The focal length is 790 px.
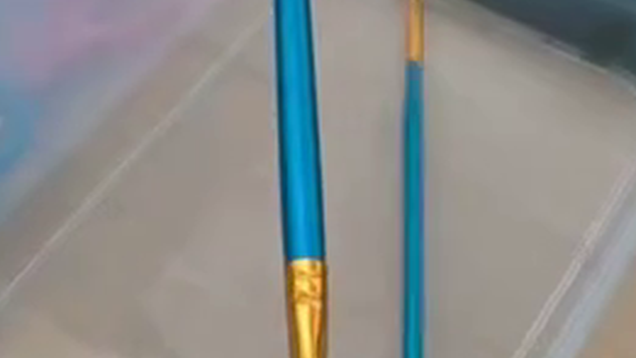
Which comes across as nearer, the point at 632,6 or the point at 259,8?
the point at 632,6

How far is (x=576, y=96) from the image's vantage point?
233 millimetres

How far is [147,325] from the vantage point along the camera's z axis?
0.641ft

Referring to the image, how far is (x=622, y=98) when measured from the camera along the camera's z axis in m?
0.231

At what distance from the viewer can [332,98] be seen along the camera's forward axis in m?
0.235

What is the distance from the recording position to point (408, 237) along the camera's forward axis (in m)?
0.208

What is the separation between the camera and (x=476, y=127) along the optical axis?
0.228 m

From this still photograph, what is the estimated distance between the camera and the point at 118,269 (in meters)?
0.204

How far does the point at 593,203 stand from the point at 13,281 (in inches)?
6.10

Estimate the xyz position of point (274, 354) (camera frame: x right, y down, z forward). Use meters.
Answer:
(-0.011, 0.043, 0.190)

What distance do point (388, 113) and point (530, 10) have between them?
0.170 ft

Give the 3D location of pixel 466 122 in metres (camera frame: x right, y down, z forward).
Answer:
(0.040, -0.015, 0.229)

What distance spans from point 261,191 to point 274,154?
0.042ft

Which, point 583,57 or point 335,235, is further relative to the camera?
point 583,57

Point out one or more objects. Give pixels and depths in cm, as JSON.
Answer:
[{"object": "gold ferrule", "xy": [305, 325], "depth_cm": 11.1}, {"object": "thin blue brush", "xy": [293, 71], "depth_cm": 12.8}]

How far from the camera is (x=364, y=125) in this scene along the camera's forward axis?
229 millimetres

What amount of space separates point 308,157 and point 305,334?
0.028 meters

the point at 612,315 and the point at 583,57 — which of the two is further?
the point at 583,57
